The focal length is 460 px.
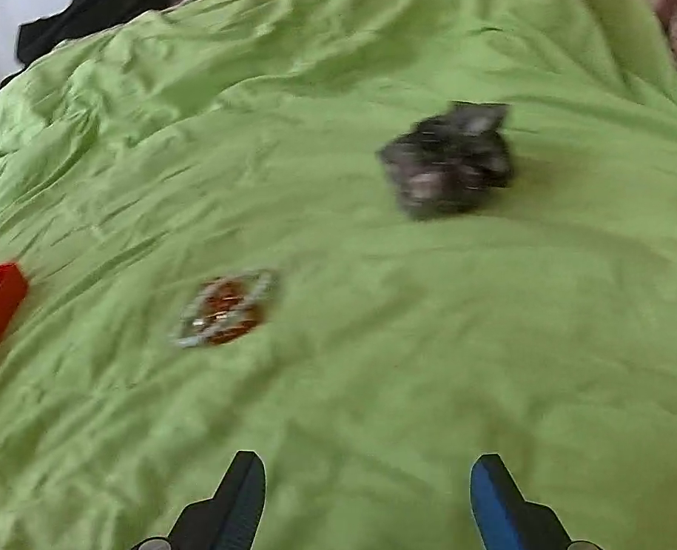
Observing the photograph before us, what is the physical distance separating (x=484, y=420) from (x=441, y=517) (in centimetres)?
5.1

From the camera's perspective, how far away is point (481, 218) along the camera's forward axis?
29.7cm

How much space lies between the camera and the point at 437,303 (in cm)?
25.1

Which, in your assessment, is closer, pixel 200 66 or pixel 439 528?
pixel 439 528

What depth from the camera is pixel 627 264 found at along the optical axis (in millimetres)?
240

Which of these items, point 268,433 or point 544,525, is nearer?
point 544,525

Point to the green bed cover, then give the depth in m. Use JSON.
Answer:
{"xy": [523, 352], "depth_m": 0.213}

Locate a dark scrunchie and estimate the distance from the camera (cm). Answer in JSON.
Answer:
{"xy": [449, 160], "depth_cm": 30.4}

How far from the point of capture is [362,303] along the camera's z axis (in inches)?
10.44

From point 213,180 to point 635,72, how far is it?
483 mm

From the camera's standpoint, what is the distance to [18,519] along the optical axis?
0.177 metres

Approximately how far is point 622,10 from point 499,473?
617 millimetres

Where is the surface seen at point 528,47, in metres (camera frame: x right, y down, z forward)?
(0.193, -0.249, 0.408)

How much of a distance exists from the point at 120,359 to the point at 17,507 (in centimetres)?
11.8

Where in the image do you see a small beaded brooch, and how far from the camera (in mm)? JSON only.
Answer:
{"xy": [225, 308], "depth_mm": 285}

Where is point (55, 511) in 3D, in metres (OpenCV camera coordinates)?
(-0.153, 0.117, 0.181)

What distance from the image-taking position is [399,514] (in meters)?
0.161

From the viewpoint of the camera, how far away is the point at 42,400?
0.821 ft

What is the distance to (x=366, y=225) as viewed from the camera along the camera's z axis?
1.069ft

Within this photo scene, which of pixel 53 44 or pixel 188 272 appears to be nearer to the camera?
pixel 188 272
